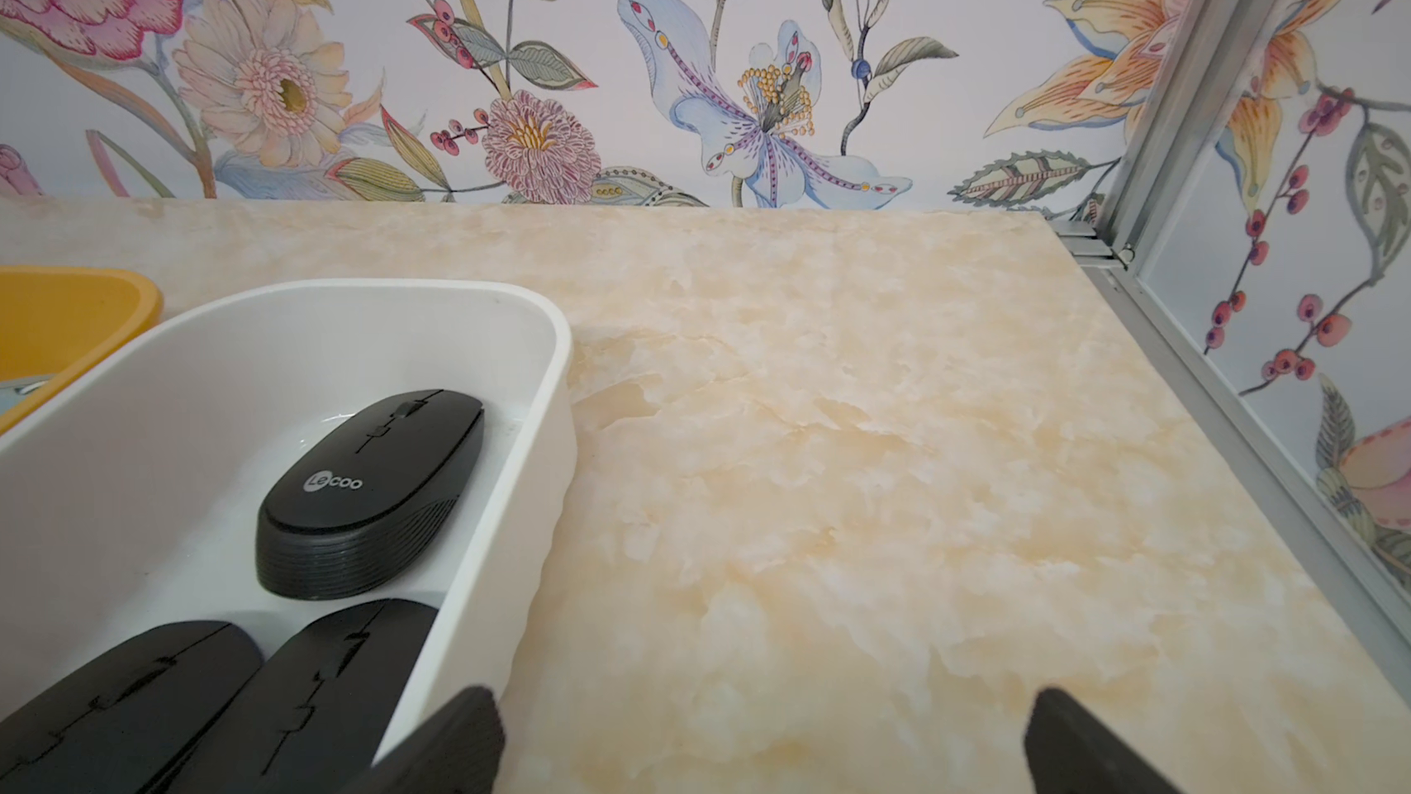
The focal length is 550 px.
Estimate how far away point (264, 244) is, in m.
0.389
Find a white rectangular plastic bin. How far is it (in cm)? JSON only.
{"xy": [134, 475], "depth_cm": 20.6}
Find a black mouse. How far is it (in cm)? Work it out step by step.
Location: (354, 509)
Endpoints: (320, 442), (425, 547)
Size in the image = sqrt((425 - 320)^2 + (547 - 442)^2) = 148 px
Physical size ≈ 5.8 cm
Depth = focal length * physical size / size in the image = 550 * 5.8 / 148 = 21.6 cm
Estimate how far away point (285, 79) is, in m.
0.410
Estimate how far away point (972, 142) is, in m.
0.430
